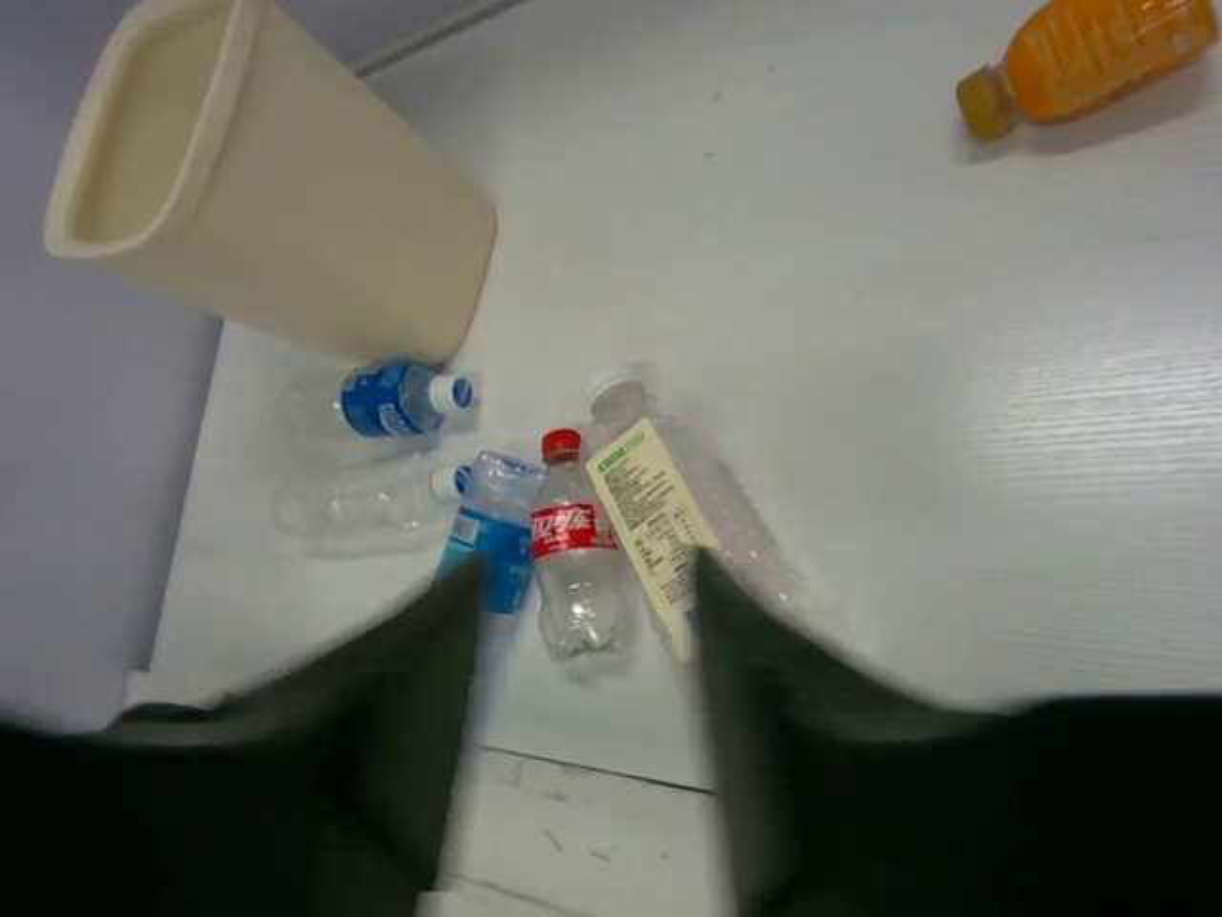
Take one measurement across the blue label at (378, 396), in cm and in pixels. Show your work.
Actual size ≈ 6.2 cm
Opposite edges: (374, 364), (383, 436)
Apparent size = √((383 - 374)² + (436 - 364)²) = 73 px
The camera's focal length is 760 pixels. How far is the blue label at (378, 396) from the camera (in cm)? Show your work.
Depth = focal length × actual size / apparent size = 760 × 6.2 / 73 = 64.5 cm
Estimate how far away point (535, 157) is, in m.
0.67
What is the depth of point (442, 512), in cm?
63.1
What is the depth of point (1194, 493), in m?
0.36
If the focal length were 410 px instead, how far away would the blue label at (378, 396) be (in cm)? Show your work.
Depth = focal length × actual size / apparent size = 410 × 6.2 / 73 = 34.8 cm
